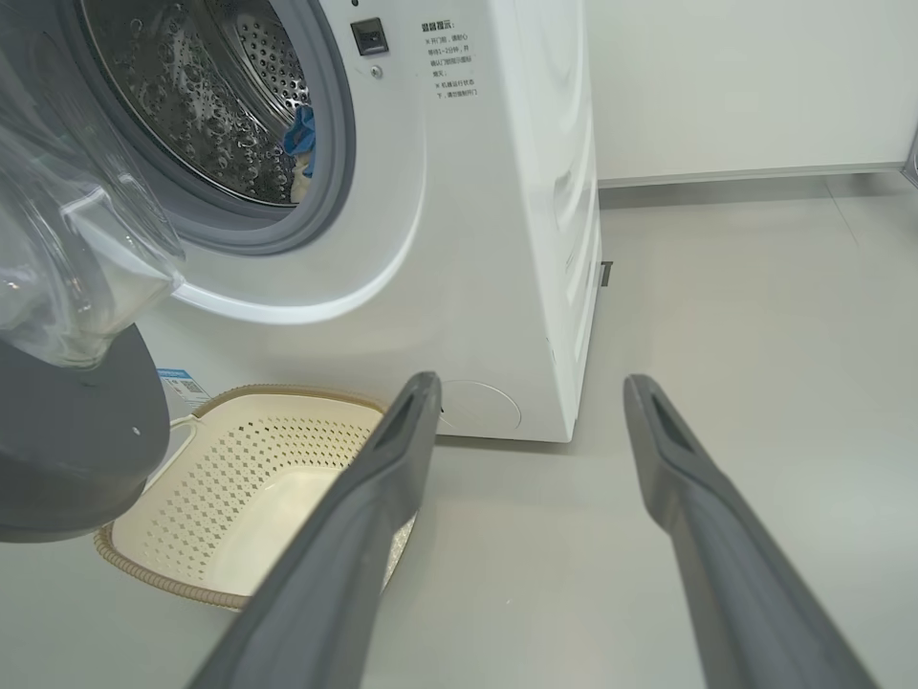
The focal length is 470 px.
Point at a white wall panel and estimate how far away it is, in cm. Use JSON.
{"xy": [763, 87], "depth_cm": 82.3}
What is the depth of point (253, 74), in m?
0.684
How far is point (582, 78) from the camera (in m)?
0.629
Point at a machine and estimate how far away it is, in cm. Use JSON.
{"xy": [493, 240], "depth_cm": 40.0}
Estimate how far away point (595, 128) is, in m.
0.917
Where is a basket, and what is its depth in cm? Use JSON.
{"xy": [264, 469], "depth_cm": 63.5}
